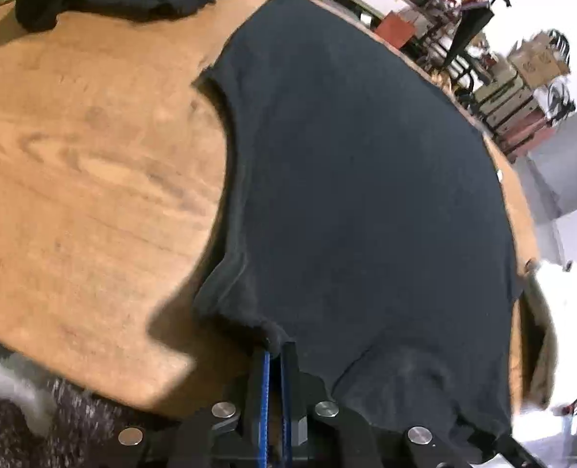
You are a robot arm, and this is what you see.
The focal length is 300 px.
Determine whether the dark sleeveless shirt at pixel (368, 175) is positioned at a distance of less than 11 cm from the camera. nope
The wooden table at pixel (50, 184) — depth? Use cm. 9.6 cm
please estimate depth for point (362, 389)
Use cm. 11.3 cm
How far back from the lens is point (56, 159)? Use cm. 10.1 cm
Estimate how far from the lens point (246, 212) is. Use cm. 12.3 cm
